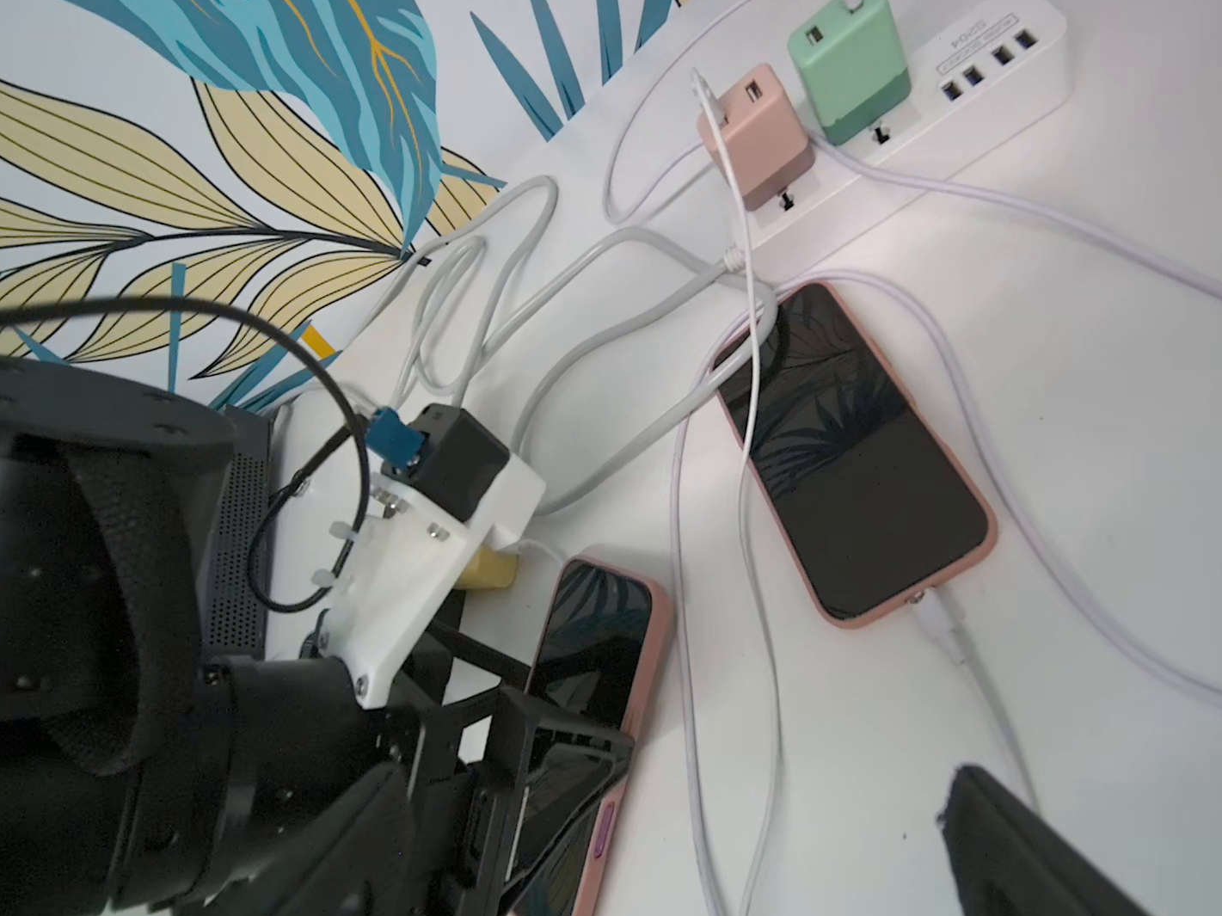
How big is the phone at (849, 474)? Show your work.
Actual size ≈ 13.2 cm
Edge pixels: (764, 343), (923, 588)
Size in pixels = √((923 − 764)² + (588 − 343)²) = 292 px
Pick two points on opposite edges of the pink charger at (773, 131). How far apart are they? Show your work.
Actual size ≈ 3.5 cm
Edge pixels: (727, 147), (800, 123)
Size in pixels = √((800 − 727)² + (147 − 123)²) = 77 px
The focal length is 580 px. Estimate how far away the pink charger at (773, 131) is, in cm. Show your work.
Depth = focal length × actual size ÷ size in pixels = 580 × 3.5 ÷ 77 = 26.4 cm
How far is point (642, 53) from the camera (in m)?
0.48
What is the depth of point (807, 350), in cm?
27.7
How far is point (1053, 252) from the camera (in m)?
0.24
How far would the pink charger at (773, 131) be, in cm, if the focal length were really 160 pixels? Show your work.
Depth = focal length × actual size ÷ size in pixels = 160 × 3.5 ÷ 77 = 7.3 cm
